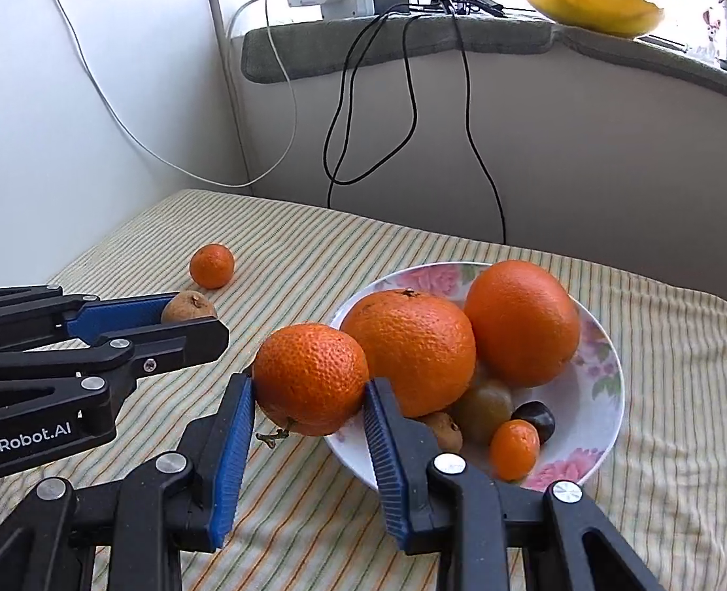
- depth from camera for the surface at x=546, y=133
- 38.8 centimetres
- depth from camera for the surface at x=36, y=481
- 17.0 centimetres
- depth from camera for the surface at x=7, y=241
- 30.3 centimetres
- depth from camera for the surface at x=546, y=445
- 18.4 centimetres
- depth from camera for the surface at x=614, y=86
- 32.0 centimetres
